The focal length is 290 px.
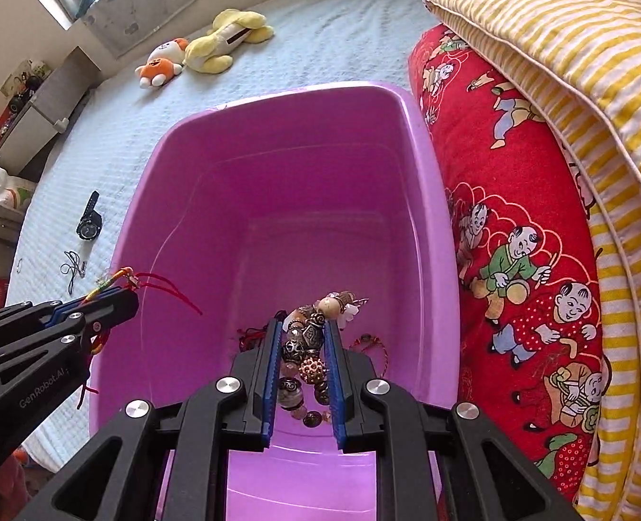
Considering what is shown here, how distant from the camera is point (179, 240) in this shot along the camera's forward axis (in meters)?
0.275

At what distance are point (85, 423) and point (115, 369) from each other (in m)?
0.372

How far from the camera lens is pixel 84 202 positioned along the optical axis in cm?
55.3

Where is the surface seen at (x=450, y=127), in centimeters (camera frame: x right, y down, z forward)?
(11.4, -11.4, 21.6)

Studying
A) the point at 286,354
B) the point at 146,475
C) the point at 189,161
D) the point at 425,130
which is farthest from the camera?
the point at 189,161

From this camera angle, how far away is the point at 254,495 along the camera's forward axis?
0.572 ft

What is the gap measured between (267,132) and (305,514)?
331mm

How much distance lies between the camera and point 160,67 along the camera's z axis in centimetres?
60.6

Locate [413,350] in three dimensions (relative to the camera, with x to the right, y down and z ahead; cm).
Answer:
(6.9, 6.6, 19.9)

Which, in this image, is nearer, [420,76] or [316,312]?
[316,312]

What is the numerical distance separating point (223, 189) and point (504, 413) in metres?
0.348

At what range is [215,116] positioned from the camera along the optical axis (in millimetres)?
243

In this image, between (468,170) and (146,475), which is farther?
(468,170)

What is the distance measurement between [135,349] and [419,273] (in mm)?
239

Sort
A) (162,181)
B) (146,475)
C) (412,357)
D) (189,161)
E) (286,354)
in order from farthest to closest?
(189,161) > (162,181) > (412,357) > (286,354) > (146,475)

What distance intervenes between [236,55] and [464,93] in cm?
67.4

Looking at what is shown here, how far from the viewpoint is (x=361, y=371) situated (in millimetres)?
87

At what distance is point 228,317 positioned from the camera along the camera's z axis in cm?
35.4

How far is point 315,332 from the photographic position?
4.69 inches

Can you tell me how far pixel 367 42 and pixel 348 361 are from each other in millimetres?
686

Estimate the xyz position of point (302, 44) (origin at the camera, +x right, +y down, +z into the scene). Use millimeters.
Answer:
(-34, -521, 566)

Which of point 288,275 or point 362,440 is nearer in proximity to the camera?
point 362,440

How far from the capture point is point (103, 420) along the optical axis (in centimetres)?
15.8
